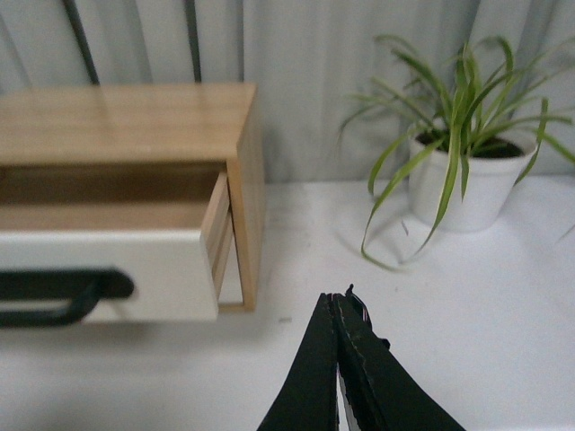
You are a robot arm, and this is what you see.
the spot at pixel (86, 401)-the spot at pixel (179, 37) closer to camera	spot at pixel (86, 401)
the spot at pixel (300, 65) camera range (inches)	22
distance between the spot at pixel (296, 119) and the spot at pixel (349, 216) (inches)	8
